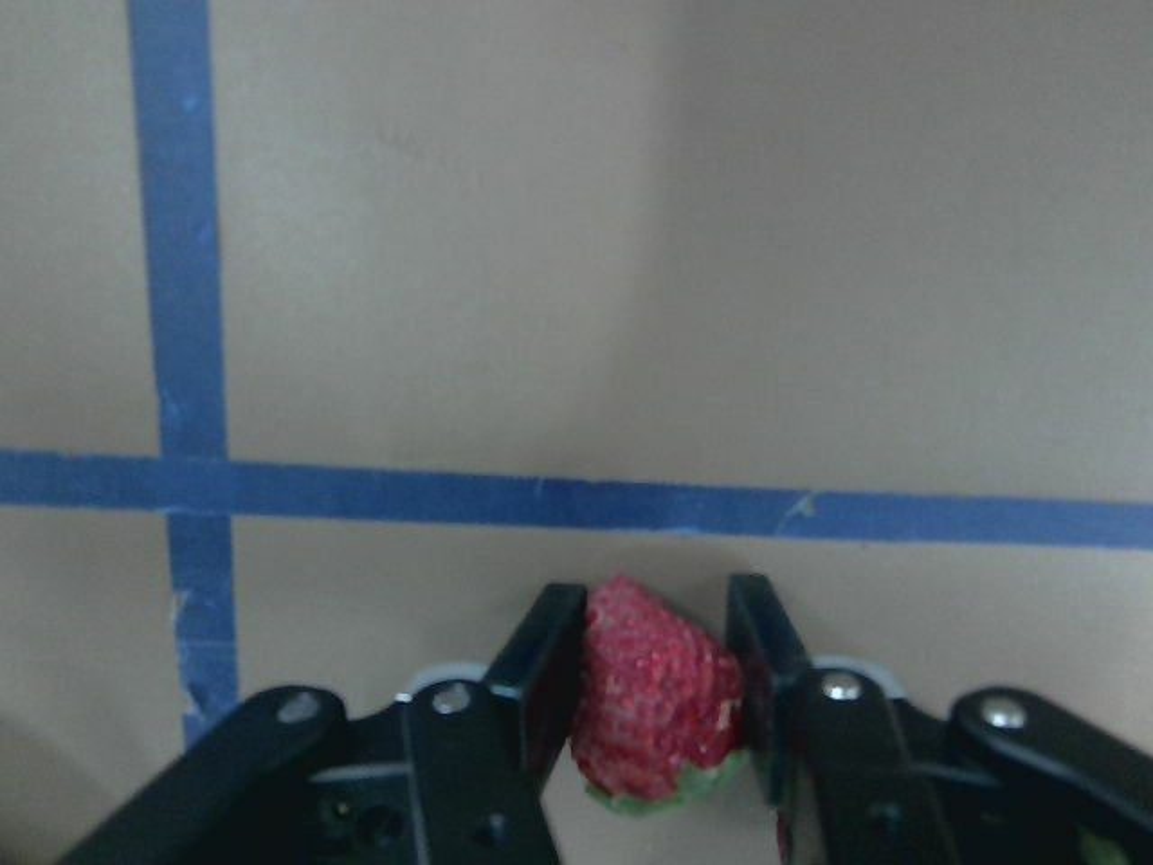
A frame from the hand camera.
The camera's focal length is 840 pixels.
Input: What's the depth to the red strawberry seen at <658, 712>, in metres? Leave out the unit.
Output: 0.127
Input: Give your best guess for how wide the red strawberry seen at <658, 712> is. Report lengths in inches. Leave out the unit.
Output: 1.0
